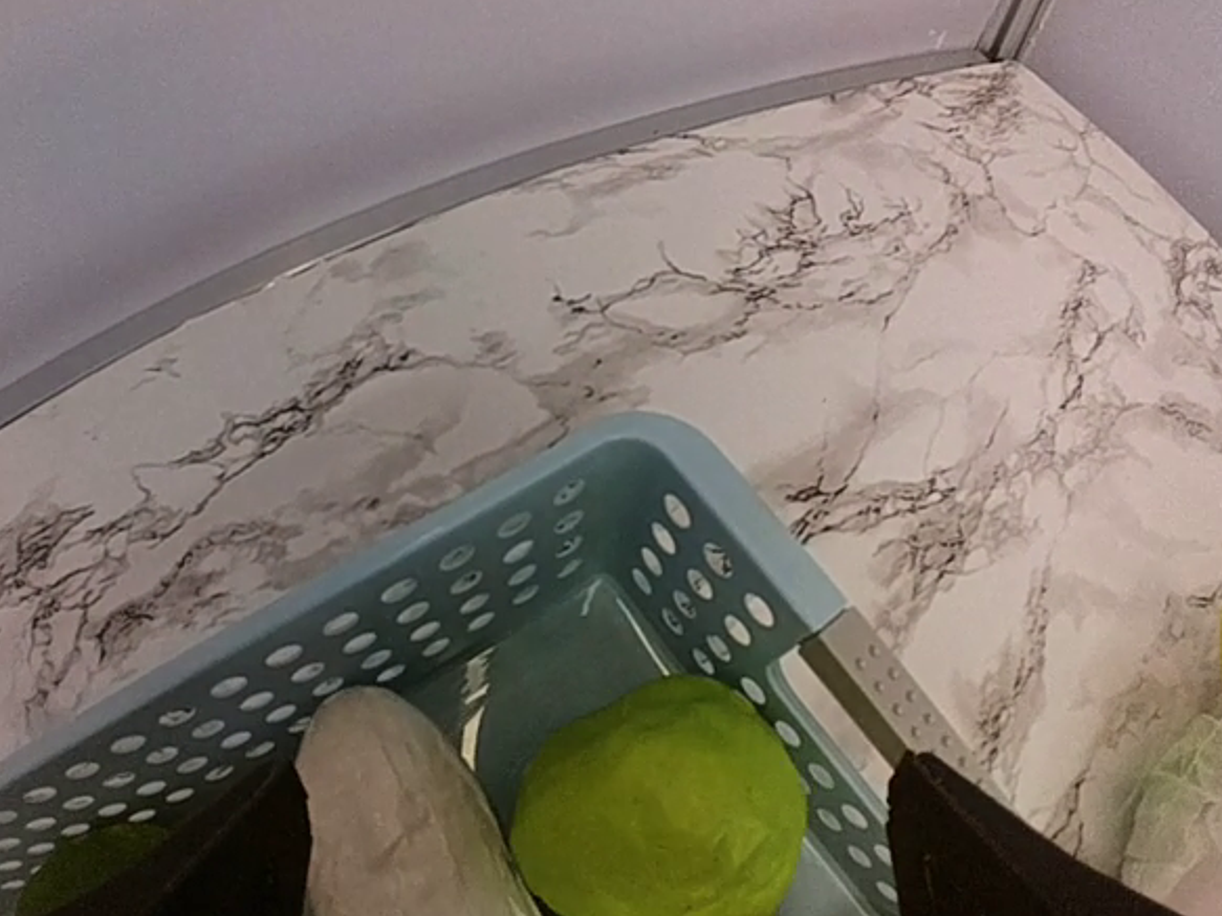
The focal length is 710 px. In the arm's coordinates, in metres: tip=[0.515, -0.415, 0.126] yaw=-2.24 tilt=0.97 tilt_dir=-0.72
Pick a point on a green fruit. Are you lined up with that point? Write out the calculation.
Green fruit: at (659, 818)
Going straight down, the gripper lands at: (582, 815)
Offset right in the picture ≈ 0.015 m
Offset up in the picture ≈ -0.002 m
Picture right, in the arm's axes = (cos(yaw), sin(yaw)) = (cos(-2.24), sin(-2.24)) = (-0.620, -0.784)
Picture up, in the arm's axes = (-sin(yaw), cos(yaw)) = (0.784, -0.620)
Move = offset right · picture right + offset up · picture up = 0.015 · (-0.620, -0.784) + (-0.002) · (0.784, -0.620) = (-0.011, -0.011) m
Goal = tip + move = (0.515, -0.415) + (-0.011, -0.011) = (0.504, -0.426) m
Length of the move = √((-0.011)² + (-0.011)²) = 0.016 m
Lined up (within 0.02 m)? 0.016 < 0.02, so yes
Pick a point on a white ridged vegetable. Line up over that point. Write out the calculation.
White ridged vegetable: at (407, 843)
Going straight down, the gripper lands at: (582, 815)
Offset right in the picture ≈ -0.039 m
Offset up in the picture ≈ -0.009 m
Picture right, in the arm's axes = (cos(yaw), sin(yaw)) = (cos(-2.24), sin(-2.24)) = (-0.620, -0.784)
Picture up, in the arm's axes = (-sin(yaw), cos(yaw)) = (0.784, -0.620)
Move = offset right · picture right + offset up · picture up = -0.039 · (-0.620, -0.784) + (-0.009) · (0.784, -0.620) = (0.017, 0.036) m
Goal = tip + move = (0.515, -0.415) + (0.017, 0.036) = (0.532, -0.379) m
Length of the move = √(0.017² + 0.036²) = 0.040 m
Lined up before the move (within 0.02 m)? 0.040 ≥ 0.02, so no
